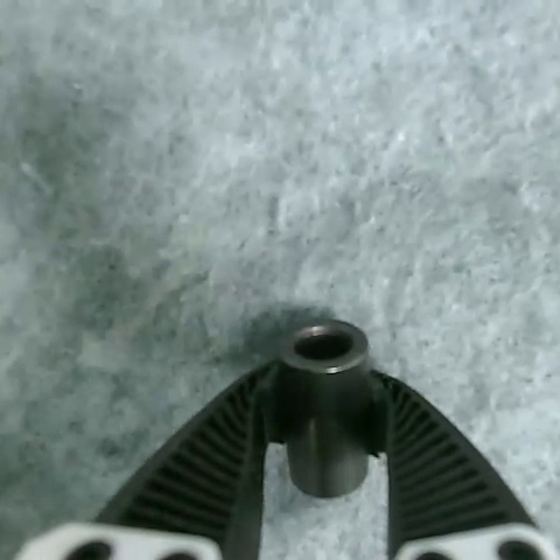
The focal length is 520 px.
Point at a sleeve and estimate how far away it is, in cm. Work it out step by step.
Location: (324, 421)
Edge pixels: (299, 330), (349, 492)
Size in pixels = √((349 − 299)² + (492 − 330)²) = 170 px
Physical size ≈ 3.8 cm
Depth = focal length × physical size ÷ size in pixels = 520 × 3.8 ÷ 170 = 11.6 cm
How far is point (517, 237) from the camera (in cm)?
12.7
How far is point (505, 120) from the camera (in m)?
0.13
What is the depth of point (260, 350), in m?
0.14
